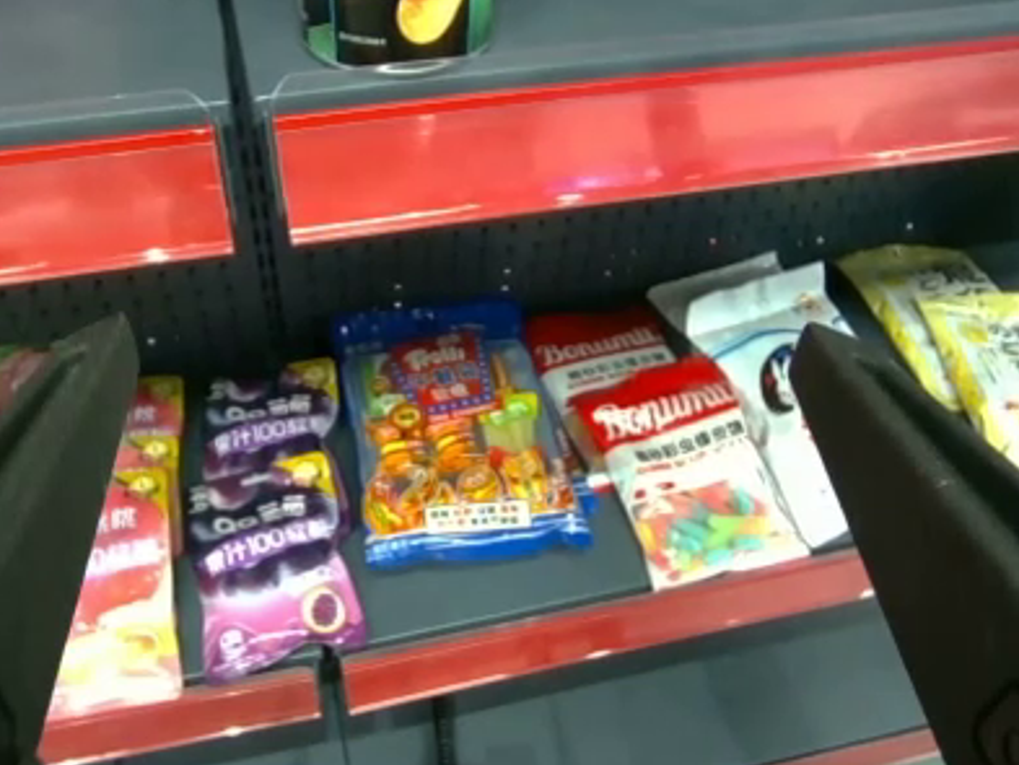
| the red-and-white packet at [662, 421] longest visible dimension | 16.5 centimetres |
| the red-and-white packet at [662, 421] real width | 11.2 centimetres |
| the white packet at [750, 320] camera depth | 70.3 centimetres |
